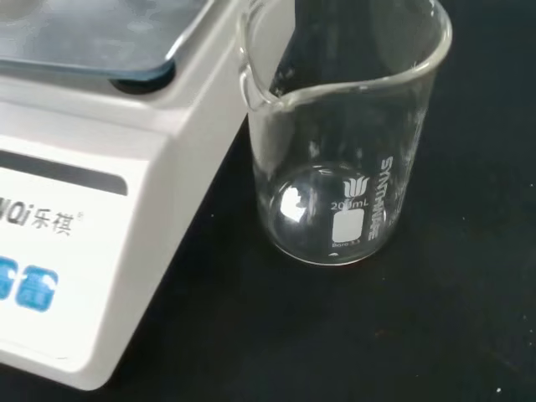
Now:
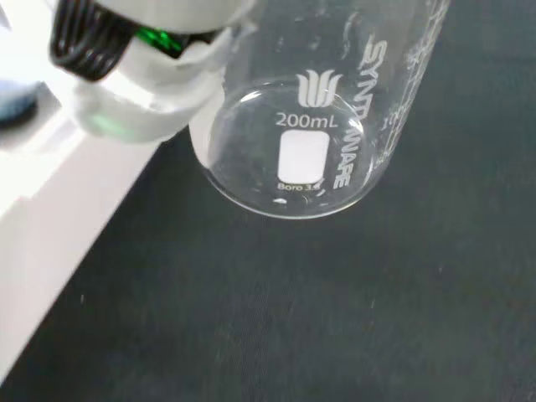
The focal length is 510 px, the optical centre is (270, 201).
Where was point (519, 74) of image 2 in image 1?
out of view
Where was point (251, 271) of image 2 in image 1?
hidden
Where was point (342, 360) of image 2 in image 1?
[434, 269]
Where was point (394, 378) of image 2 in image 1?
[482, 285]
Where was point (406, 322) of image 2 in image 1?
[496, 237]
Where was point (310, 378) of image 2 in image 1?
[406, 283]
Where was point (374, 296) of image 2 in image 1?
[466, 213]
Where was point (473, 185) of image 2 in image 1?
out of view
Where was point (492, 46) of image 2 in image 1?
out of view
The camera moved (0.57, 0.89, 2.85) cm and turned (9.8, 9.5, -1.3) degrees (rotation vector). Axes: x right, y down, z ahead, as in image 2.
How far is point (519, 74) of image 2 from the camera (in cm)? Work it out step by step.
Match in image 1: out of view, so can't triangulate
Estimated depth ≈ 36.8 cm
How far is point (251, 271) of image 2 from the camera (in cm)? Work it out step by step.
Match in image 1: hidden, so can't triangulate
Estimated depth ≈ 21.2 cm
